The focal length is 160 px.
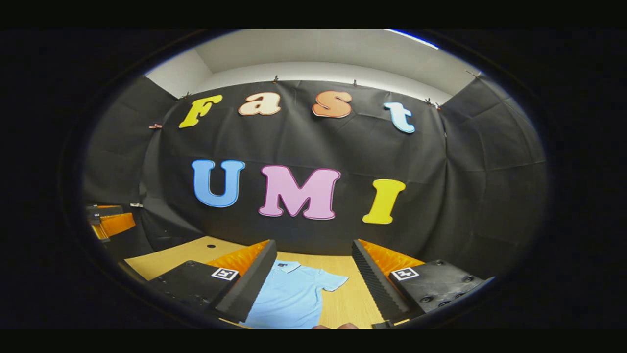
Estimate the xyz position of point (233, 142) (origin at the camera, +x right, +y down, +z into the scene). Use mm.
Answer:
(-413, -217, 699)

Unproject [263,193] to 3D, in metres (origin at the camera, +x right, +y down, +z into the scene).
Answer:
(-0.240, 0.069, 0.702)

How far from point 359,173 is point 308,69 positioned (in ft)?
2.690

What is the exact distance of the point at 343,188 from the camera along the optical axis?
0.698m

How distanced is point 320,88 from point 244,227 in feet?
2.978

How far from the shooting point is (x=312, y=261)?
0.709 m

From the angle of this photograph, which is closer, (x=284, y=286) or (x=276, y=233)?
(x=284, y=286)

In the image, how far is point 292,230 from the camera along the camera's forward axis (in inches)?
28.15

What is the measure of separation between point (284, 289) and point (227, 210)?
522 millimetres

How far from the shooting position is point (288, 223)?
711 mm

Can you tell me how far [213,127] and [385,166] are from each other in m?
0.964

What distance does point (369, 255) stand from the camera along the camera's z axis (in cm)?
10.5

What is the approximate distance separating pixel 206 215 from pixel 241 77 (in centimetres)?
106.7

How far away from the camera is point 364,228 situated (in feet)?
2.339

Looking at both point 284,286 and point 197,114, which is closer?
point 284,286

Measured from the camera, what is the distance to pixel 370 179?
0.691 meters

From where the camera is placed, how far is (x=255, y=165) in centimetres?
69.8

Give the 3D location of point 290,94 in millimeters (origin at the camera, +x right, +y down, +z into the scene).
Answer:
(-124, -502, 684)

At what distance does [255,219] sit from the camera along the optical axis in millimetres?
713

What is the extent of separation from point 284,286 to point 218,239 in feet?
1.797
